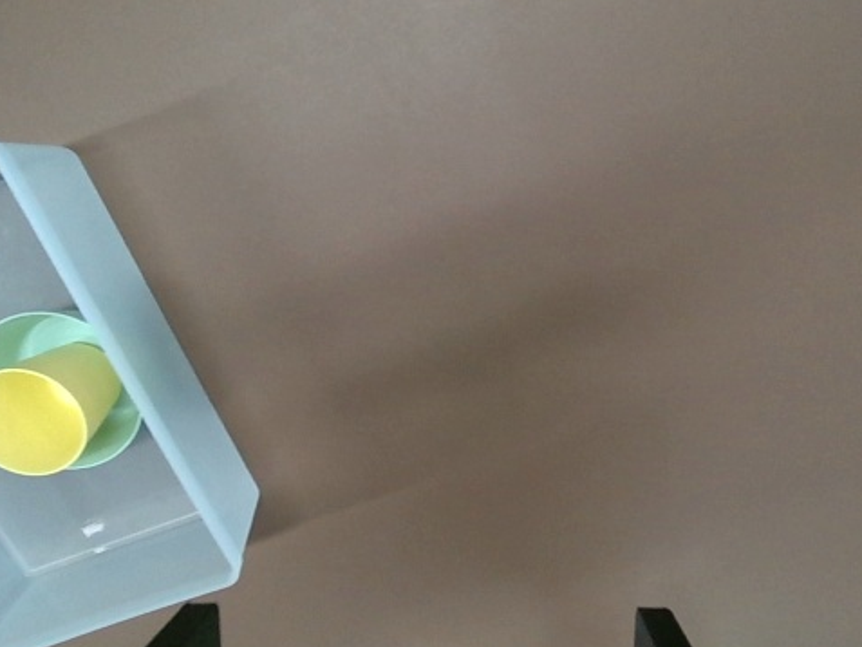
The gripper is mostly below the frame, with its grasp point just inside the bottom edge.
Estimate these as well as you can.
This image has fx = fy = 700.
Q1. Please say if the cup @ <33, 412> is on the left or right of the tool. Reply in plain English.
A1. Relative to the end effector, the cup @ <33, 412> falls on the left.

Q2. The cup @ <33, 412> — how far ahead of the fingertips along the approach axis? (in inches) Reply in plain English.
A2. The forward distance from the fingertips along the gripper's pointing direction to the cup @ <33, 412> is 11.4 in.

